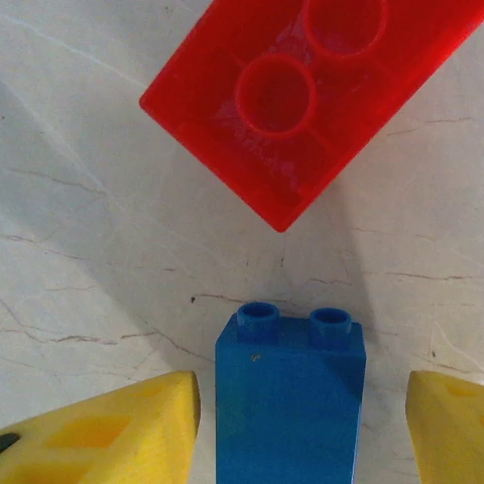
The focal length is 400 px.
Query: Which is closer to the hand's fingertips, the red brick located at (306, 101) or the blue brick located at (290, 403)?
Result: blue brick
